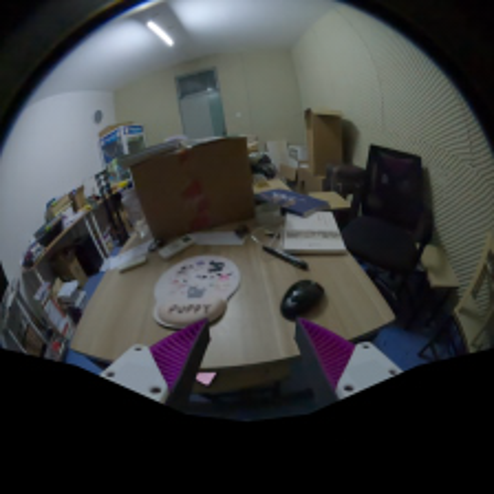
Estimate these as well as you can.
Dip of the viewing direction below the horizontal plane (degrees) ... 33 degrees
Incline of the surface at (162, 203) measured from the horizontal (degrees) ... 88 degrees
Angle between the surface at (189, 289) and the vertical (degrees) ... 89 degrees
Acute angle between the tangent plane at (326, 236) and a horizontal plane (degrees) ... 1 degree
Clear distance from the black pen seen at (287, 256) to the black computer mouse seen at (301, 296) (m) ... 0.09m
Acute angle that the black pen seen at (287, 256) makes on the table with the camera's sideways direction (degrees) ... 49 degrees
